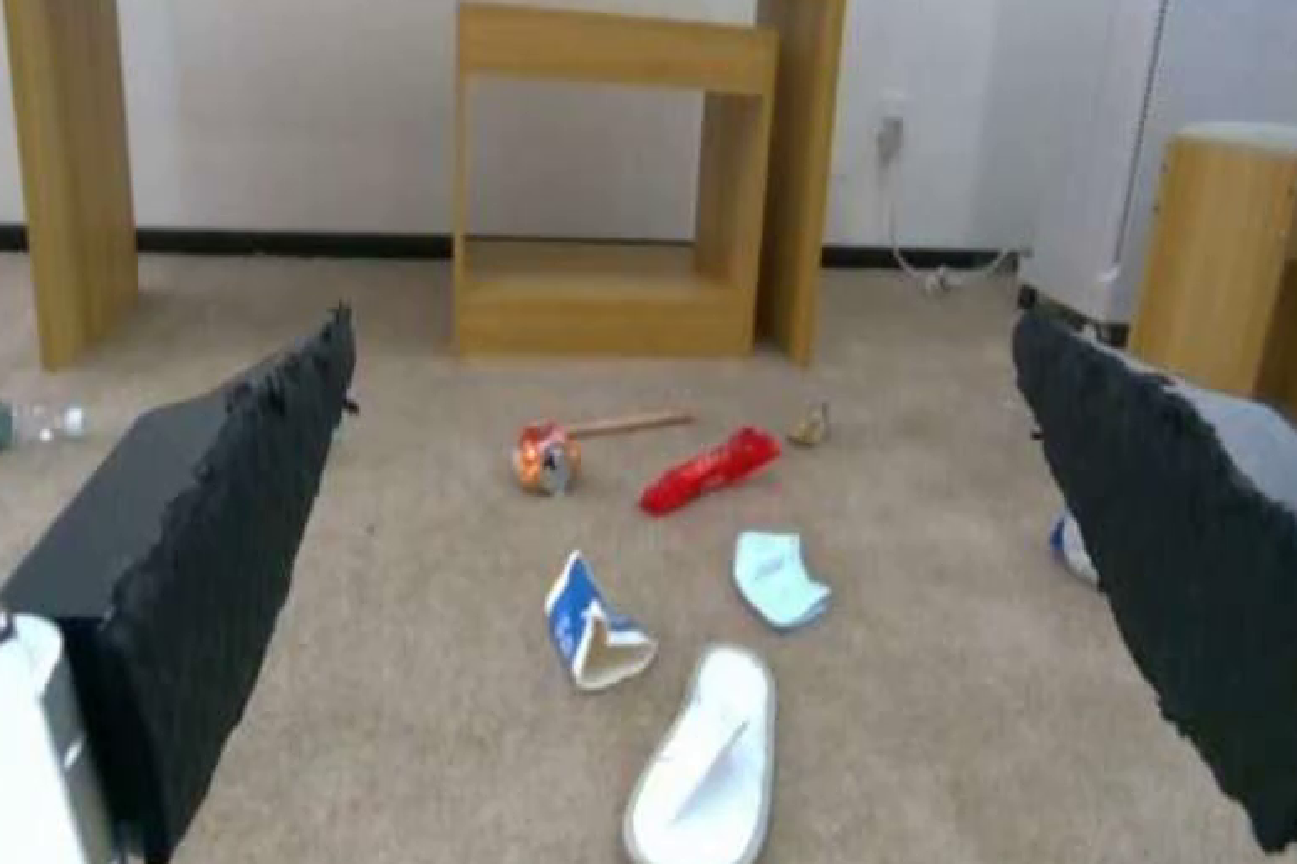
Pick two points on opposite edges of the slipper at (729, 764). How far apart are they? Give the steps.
Real size ≈ 10.3 cm
Edges: (653, 756), (772, 769)
Apparent size = √((772 - 653)² + (769 - 756)²) = 120 px
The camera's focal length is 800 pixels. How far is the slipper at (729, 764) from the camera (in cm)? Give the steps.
Depth = focal length · real size / apparent size = 800 · 10.3 / 120 = 68.7 cm
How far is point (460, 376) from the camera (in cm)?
141.2
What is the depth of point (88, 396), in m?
1.243
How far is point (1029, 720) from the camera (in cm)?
80.4
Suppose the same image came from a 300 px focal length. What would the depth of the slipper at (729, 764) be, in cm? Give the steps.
Depth = focal length · real size / apparent size = 300 · 10.3 / 120 = 25.8 cm
